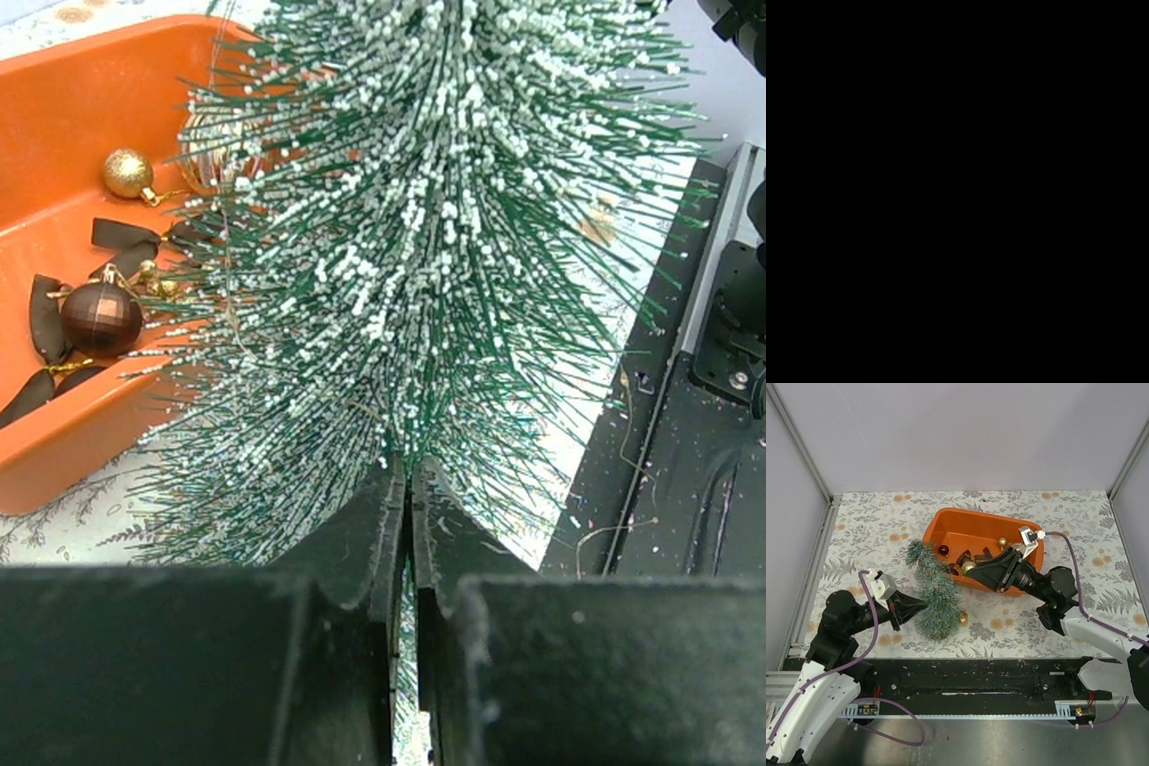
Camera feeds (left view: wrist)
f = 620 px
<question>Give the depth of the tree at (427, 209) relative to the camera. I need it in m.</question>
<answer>0.113</answer>
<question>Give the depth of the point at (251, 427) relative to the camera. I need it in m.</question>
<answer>0.154</answer>
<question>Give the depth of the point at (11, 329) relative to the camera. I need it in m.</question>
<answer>0.428</answer>
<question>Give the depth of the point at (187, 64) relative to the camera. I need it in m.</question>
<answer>0.517</answer>
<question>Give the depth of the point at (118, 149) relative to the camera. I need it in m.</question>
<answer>0.502</answer>
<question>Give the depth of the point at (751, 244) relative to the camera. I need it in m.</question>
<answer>0.593</answer>
